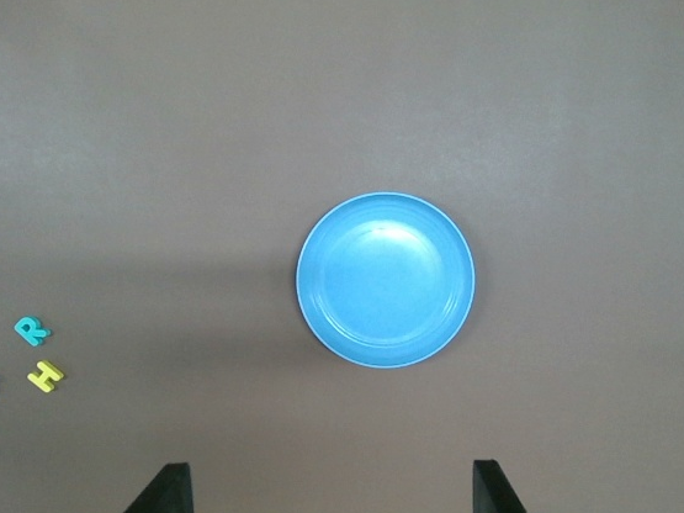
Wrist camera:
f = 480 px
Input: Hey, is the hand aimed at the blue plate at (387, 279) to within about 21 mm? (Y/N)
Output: N
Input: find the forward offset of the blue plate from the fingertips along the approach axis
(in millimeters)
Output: 388
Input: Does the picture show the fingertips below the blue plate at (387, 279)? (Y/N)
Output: Y
